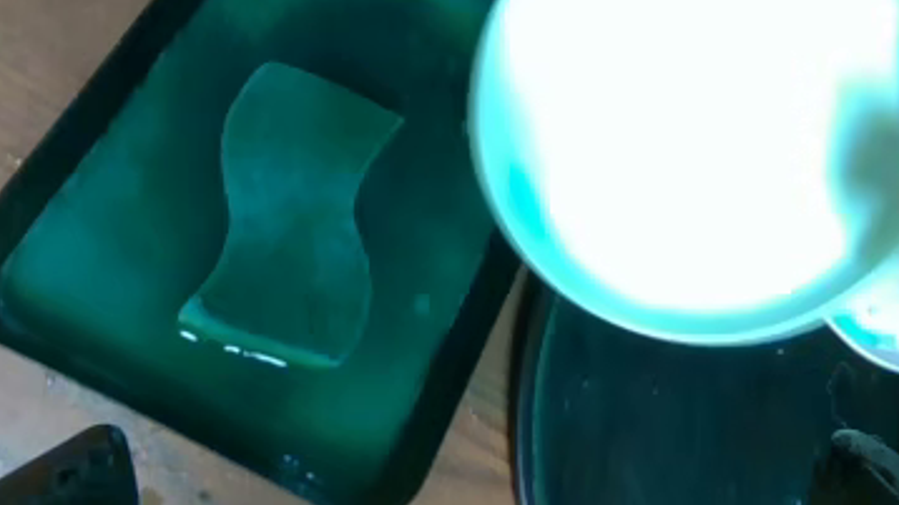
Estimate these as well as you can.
[request] whats the distance gripper tips -> the green tray at 232,255
[reply] Approx. 265mm
[request] Give the straight-line distance between the black tray at 237,408 and the tool tip.
[reply] Approx. 260mm
